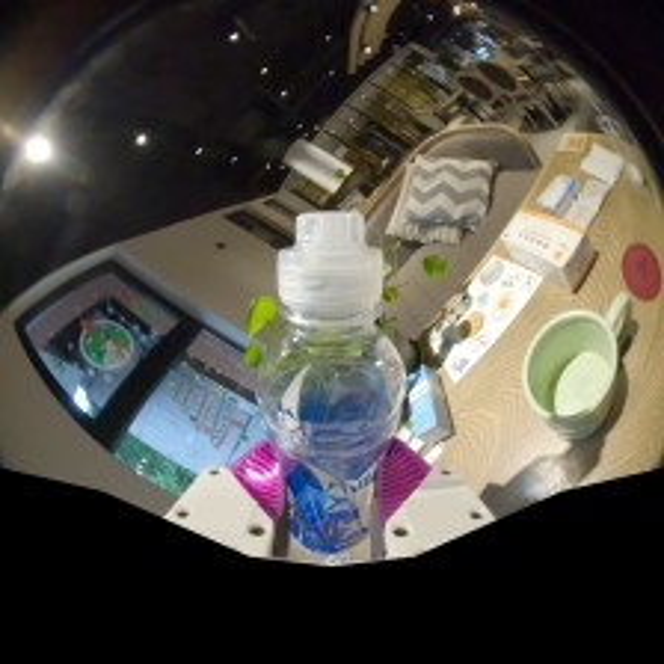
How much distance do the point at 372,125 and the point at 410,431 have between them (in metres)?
6.197

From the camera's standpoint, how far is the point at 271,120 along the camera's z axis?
295.3cm

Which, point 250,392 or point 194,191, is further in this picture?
point 194,191

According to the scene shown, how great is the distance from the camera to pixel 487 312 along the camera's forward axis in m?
0.358

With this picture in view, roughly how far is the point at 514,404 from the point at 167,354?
160.7cm

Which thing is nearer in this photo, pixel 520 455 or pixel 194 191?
pixel 520 455

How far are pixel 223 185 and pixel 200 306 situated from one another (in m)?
2.343

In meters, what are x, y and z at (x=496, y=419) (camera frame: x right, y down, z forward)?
(0.195, 0.106, 0.251)

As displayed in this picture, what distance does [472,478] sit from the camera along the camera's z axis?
229mm

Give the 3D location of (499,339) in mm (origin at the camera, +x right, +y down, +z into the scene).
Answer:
(235, 12, 312)

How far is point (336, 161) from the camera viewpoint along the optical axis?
4.158 metres

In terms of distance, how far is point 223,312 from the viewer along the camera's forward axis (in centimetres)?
178.8

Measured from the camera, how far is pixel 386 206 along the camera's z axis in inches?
48.68

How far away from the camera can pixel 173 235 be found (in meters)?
2.044

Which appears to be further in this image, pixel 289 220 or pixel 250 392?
pixel 289 220

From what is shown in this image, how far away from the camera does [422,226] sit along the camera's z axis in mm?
1083

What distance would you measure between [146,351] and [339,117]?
589.9cm

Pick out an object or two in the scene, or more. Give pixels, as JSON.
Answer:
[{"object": "clear water bottle", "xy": [336, 386]}, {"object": "green cup", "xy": [573, 372]}]
